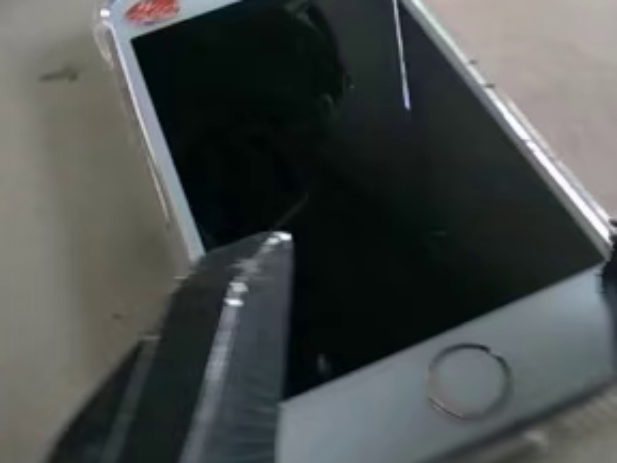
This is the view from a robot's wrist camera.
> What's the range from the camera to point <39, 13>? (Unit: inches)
Relative to the camera, point <39, 13> sits at a depth of 6.9 in.
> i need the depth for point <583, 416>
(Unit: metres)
In camera coordinates, point <583, 416> has a depth of 0.100 m.
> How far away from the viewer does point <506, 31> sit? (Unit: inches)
Point <506, 31> is at a depth of 5.8 in.
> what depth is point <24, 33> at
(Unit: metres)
Point <24, 33> is at a depth of 0.172 m.
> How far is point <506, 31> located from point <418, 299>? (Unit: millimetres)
The distance from point <506, 31> to point <418, 299> is 63 mm.
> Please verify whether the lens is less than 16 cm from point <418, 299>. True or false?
True.
